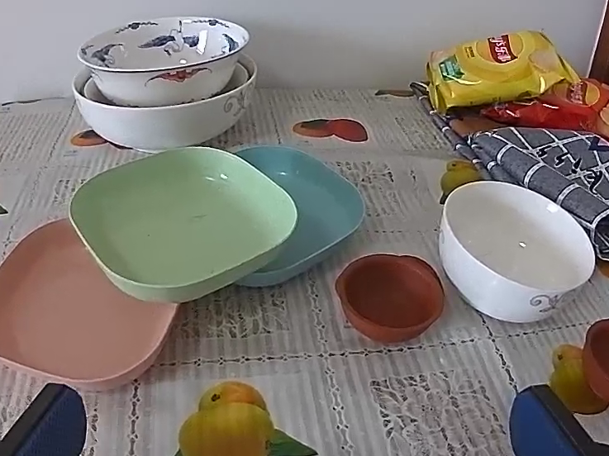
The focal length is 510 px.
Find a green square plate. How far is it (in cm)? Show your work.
Location: (181, 223)
Endpoints: (96, 259), (272, 181)
Apparent size = √((272 − 96)² + (259 − 181)²) = 193 px
Real size ≈ 13.9 cm
Distance from the camera = focal length × real size ÷ apparent size = 510 × 13.9 ÷ 193 = 36.7 cm
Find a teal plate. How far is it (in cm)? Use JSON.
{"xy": [328, 204], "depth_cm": 42.6}
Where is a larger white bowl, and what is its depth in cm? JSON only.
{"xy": [511, 253], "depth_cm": 38.7}
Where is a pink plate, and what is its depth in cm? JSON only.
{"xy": [52, 316], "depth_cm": 31.9}
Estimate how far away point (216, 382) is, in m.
0.305
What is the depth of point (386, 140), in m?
0.554
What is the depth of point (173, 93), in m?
0.450
